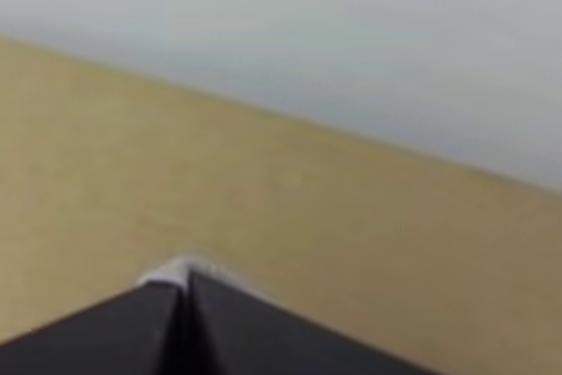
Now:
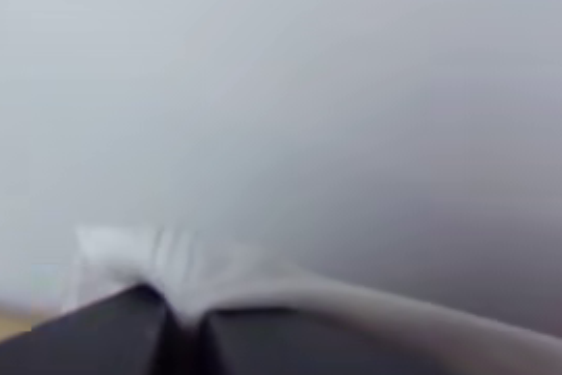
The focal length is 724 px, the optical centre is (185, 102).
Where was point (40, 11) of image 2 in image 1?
out of view
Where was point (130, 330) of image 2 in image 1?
on the gripper
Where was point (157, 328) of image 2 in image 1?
on the gripper
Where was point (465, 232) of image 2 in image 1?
out of view
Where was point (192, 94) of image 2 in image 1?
out of view
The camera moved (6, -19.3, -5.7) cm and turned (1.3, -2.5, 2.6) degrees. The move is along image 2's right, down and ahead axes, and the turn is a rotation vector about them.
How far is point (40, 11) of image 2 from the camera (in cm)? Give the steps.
Same point in image 1: out of view, so can't triangulate
Depth by eye ~ 42.8 cm
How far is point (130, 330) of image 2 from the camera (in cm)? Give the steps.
Same point in image 1: it moves with the camera, so can't triangulate
Depth by eye ~ 7.8 cm
